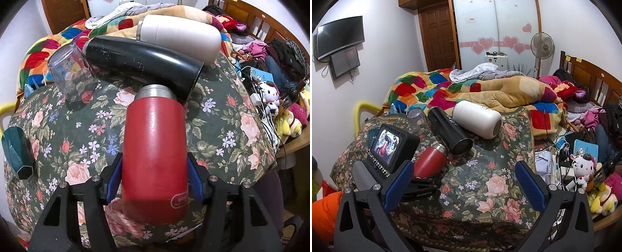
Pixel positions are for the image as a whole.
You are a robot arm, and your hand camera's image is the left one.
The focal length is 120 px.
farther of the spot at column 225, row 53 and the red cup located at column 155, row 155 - the spot at column 225, row 53
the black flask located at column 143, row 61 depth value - 13cm
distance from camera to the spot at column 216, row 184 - 7cm
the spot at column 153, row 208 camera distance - 7cm
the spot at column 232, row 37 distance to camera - 60cm
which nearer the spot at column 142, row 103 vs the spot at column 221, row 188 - the spot at column 221, row 188
